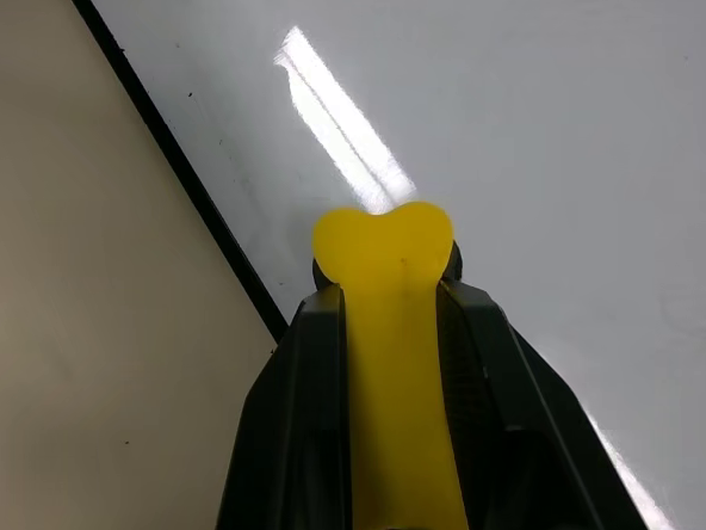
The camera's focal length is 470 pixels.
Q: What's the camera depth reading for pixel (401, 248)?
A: 99 millimeters
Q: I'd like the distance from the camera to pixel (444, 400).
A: 87 millimeters
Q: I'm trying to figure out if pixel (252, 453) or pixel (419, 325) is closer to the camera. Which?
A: pixel (252, 453)
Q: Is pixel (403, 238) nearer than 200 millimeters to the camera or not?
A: yes
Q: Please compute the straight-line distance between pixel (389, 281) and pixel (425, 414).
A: 27 millimeters
